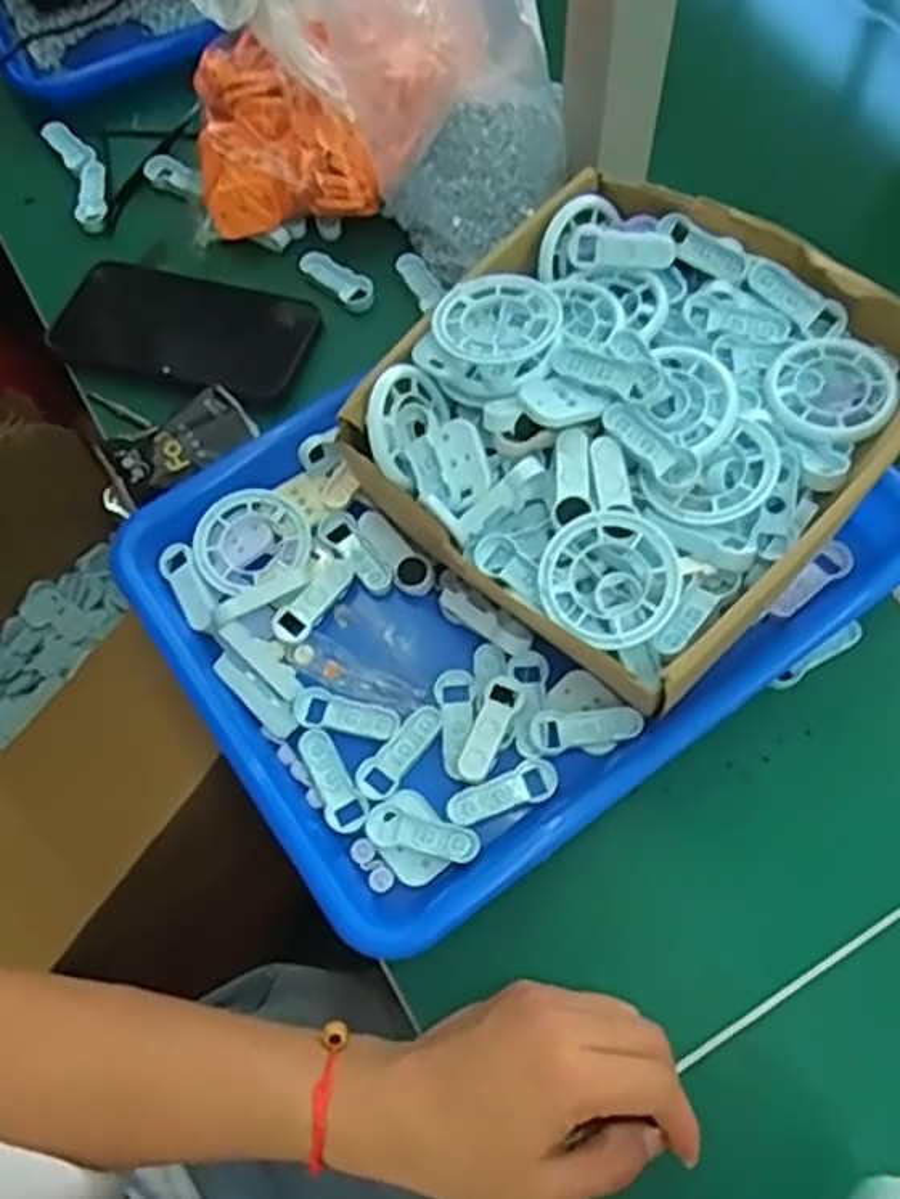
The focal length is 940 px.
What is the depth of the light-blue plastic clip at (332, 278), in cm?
55.1
